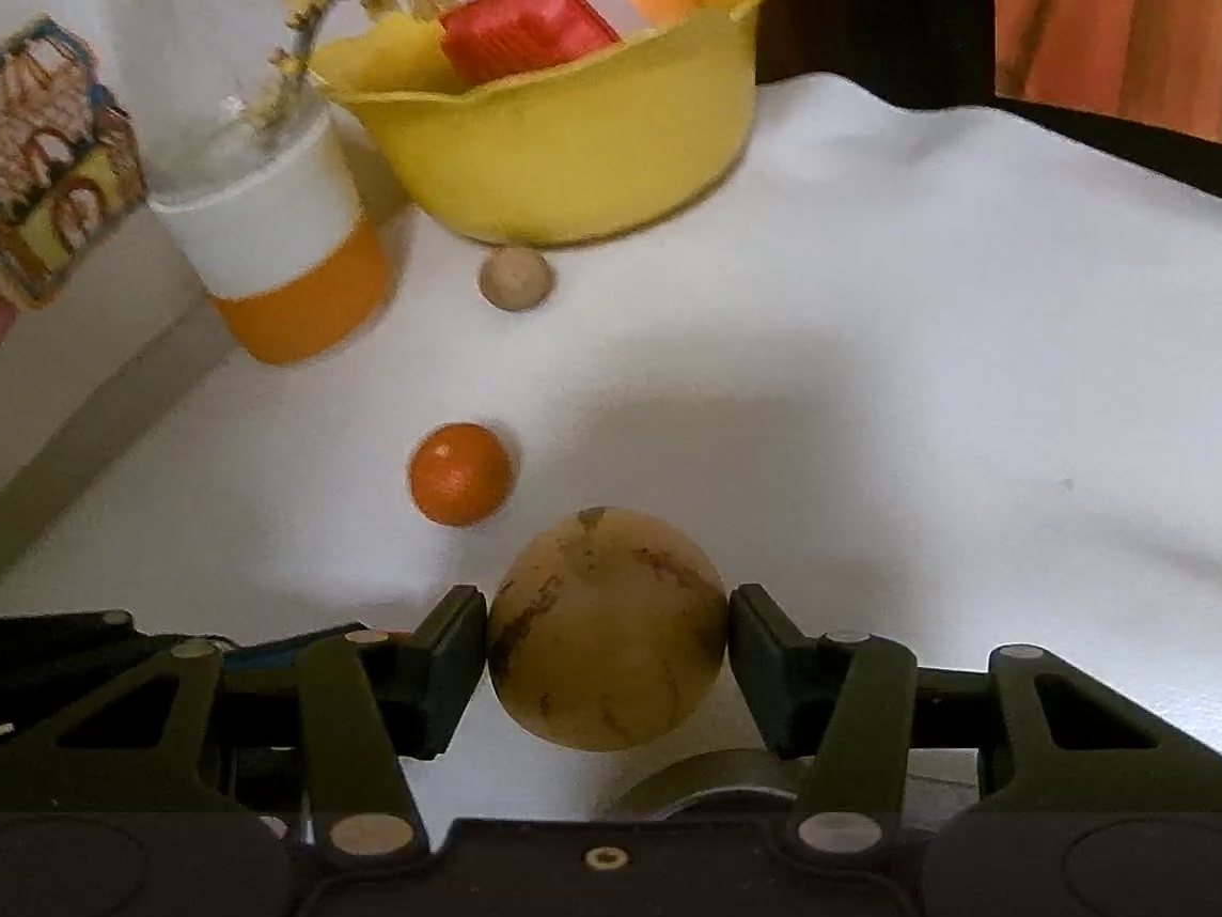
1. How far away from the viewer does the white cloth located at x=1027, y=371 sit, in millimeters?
roughly 242 mm
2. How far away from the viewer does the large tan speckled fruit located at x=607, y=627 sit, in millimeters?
roughly 127 mm
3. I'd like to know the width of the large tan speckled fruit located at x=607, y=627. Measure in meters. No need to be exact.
roughly 0.04 m
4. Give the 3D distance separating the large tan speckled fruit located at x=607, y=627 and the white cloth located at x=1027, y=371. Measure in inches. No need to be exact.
roughly 7 in
